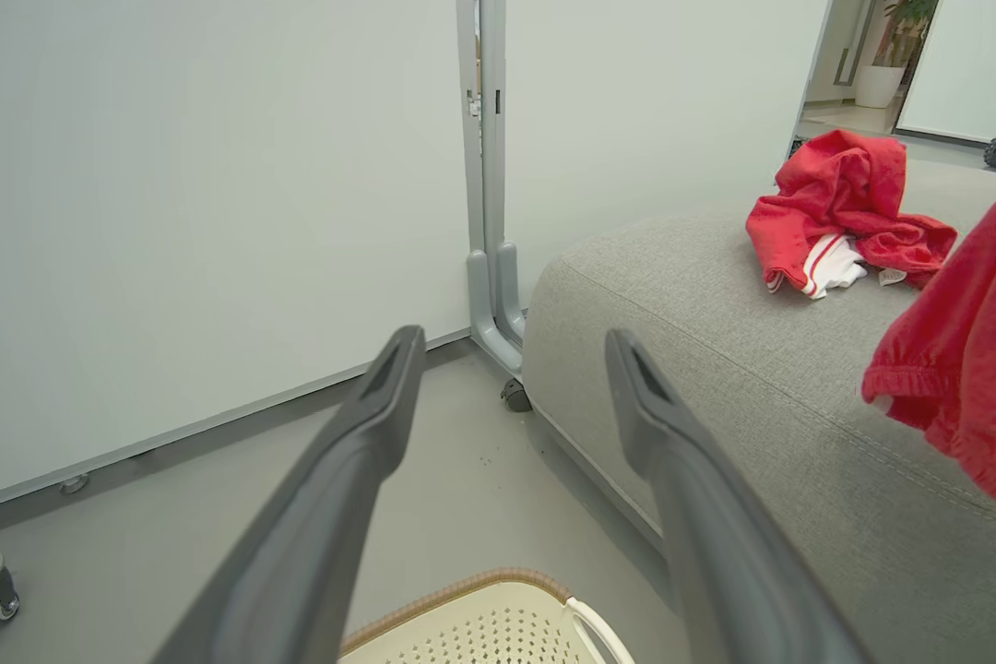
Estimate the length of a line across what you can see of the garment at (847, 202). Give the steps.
Actual span ≈ 14.9 cm
Endpoints: (840, 130), (856, 278)
Span in pixels = √((856 - 840)² + (278 - 130)²) = 149 px
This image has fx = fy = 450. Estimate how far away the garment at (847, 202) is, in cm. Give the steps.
Distance from the camera = focal length × actual span / span in pixels = 450 × 14.9 / 149 = 45.0 cm
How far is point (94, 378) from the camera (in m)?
0.565
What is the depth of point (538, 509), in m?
0.626
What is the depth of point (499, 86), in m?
0.705
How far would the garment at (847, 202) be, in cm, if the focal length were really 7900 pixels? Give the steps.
Distance from the camera = focal length × actual span / span in pixels = 7900 × 14.9 / 149 = 790.0 cm
